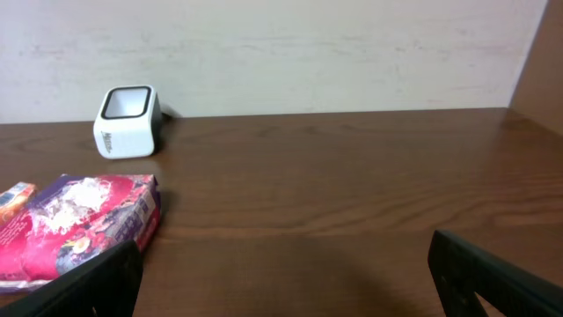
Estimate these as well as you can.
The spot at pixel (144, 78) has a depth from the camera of 564 mm.
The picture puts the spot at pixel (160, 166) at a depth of 448 mm.
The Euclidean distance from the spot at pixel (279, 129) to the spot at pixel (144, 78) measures 286 mm.
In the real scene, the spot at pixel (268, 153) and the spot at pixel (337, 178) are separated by 125 mm, point to point.
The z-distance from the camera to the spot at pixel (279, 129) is 551 mm.
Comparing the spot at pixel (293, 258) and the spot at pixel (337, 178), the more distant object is the spot at pixel (337, 178).
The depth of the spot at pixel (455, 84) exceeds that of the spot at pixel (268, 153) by 119 mm.
